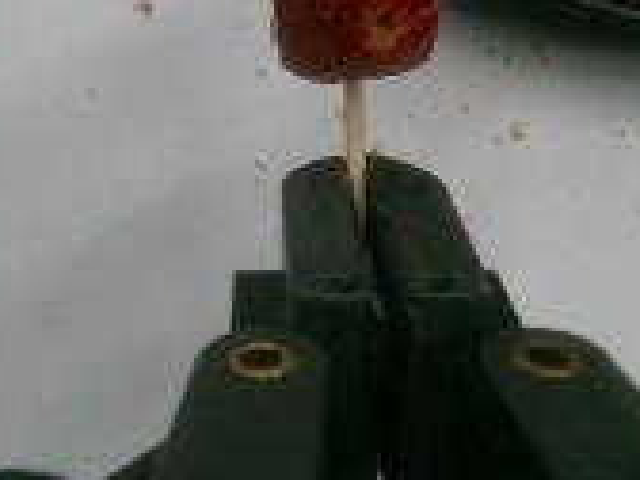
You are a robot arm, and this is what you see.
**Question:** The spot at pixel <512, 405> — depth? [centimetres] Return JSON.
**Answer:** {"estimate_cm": 6.8}

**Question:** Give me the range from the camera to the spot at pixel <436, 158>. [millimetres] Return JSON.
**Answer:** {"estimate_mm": 180}

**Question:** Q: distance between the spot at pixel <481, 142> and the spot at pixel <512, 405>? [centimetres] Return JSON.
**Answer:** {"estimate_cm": 12.3}

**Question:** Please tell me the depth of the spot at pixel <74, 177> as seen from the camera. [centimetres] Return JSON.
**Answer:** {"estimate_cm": 16.0}

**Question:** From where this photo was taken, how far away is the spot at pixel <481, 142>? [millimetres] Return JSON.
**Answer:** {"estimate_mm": 184}

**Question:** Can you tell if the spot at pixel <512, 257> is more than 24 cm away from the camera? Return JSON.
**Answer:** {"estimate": false}

